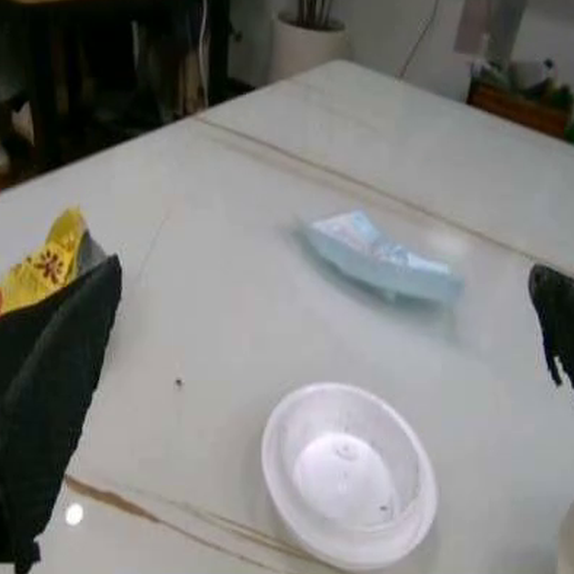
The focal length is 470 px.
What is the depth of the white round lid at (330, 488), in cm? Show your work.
True size ~ 8.7 cm
Opposite edges: (286, 524), (409, 425)
Size in pixels = sqrt((409 - 286)**2 + (524 - 425)**2) = 158 px
Depth = focal length * true size / size in pixels = 470 * 8.7 / 158 = 25.9 cm
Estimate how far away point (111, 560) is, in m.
0.220
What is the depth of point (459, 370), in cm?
33.4
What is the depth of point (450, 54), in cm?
225.4
